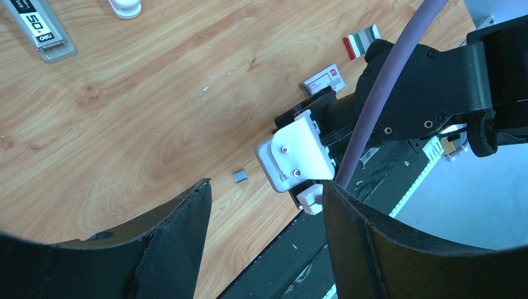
How far is the small red-and-white box near (324, 80) displaced sideways from the gripper fingers? -> 8.2 cm to the right.
Find a striped card and give the pixel. -> (361, 40)
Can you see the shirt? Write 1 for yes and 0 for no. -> 0
